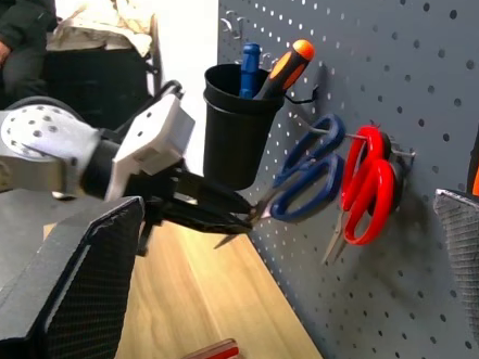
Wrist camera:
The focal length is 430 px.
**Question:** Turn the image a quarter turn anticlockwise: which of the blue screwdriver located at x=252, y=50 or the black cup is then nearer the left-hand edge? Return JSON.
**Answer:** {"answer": "the blue screwdriver"}

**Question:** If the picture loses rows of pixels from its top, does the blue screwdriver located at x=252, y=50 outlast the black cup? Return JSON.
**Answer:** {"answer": "no"}

